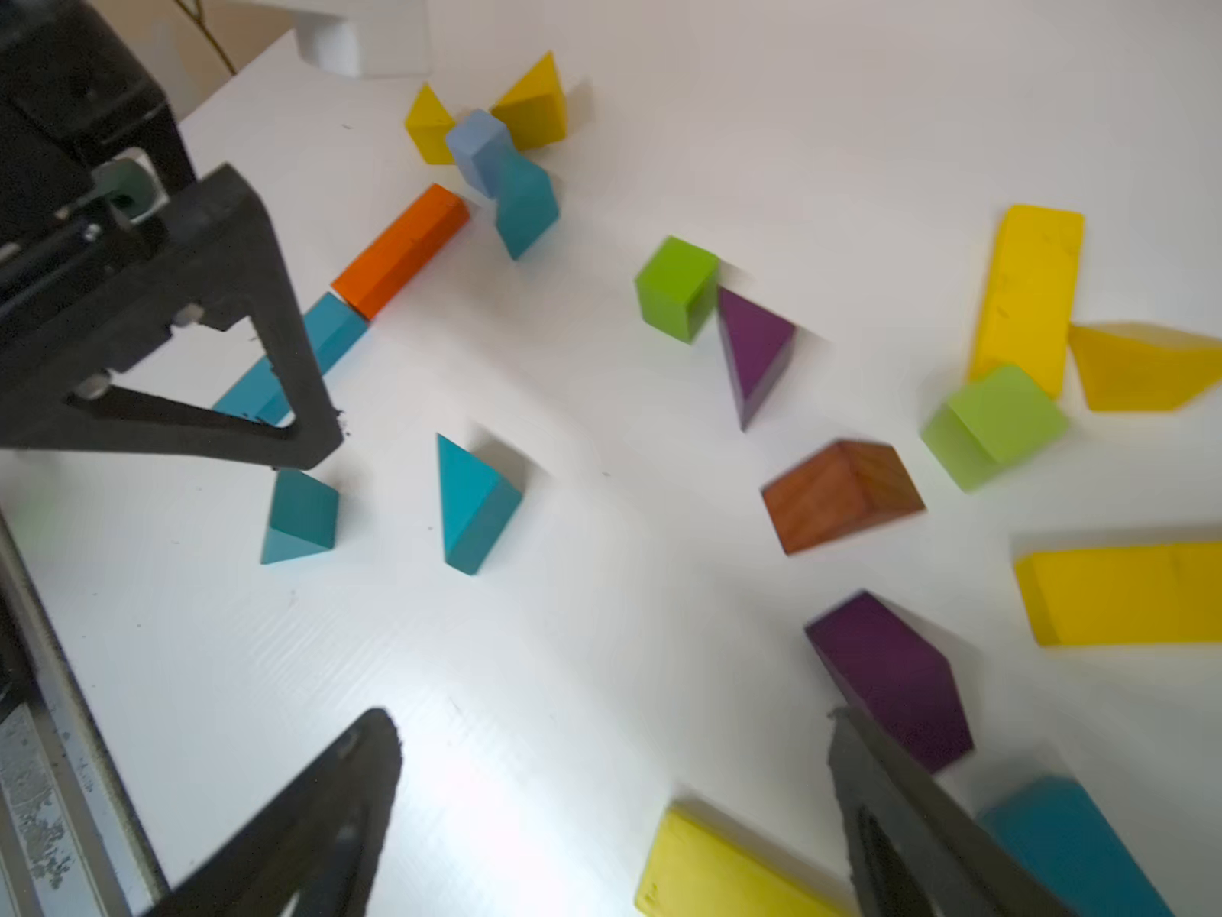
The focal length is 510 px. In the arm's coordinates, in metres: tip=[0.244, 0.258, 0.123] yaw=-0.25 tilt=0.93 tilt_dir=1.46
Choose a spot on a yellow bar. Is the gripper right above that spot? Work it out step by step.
Yellow bar: at (717, 866)
Spot straight below the gripper: (663, 731)
Error right in the image ≈ 0.018 m
Error up in the image ≈ -0.037 m
Image right, in the arm's axes = (cos(yaw), sin(yaw)) = (cos(-0.25), sin(-0.25)) = (0.969, -0.247)
Image up, in the arm's axes = (-sin(yaw), cos(yaw)) = (0.247, 0.969)
Move = error right * image right + error up * image up = 0.018 * (0.969, -0.247) + (-0.037) * (0.247, 0.969) = (0.008, -0.040) m
Goal = tip + move = (0.244, 0.258) + (0.008, -0.040) = (0.252, 0.218) m
Length of the move = sqrt(0.008^2 + (-0.040)^2) = 0.041 m
Lined up (within 0.02 m)? 0.041 >= 0.02, so no
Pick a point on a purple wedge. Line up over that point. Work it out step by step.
Purple wedge: at (891, 675)
Spot straight below the gripper: (663, 731)
Error right in the image ≈ 0.077 m
Error up in the image ≈ 0.017 m
Image right, in the arm's axes = (cos(yaw), sin(yaw)) = (cos(-0.25), sin(-0.25)) = (0.969, -0.247)
Image up, in the arm's axes = (-sin(yaw), cos(yaw)) = (0.247, 0.969)
Move = error right * image right + error up * image up = 0.077 * (0.969, -0.247) + 0.017 * (0.247, 0.969) = (0.079, -0.003) m
Goal = tip + move = (0.244, 0.258) + (0.079, -0.003) = (0.323, 0.255) m
Length of the move = sqrt(0.079^2 + (-0.003)^2) = 0.079 m
Lined up to begin with (within 0.02 m)? 0.079 >= 0.02, so no
